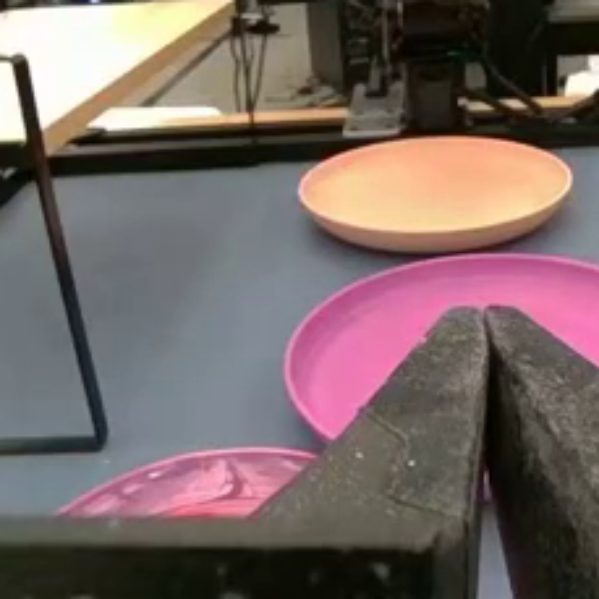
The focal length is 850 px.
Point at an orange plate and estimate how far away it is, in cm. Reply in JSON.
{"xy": [438, 192], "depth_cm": 63.2}
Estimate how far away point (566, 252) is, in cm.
53.9
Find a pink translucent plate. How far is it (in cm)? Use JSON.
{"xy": [215, 485], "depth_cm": 34.3}
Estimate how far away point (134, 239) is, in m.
0.606
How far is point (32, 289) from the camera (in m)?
0.539
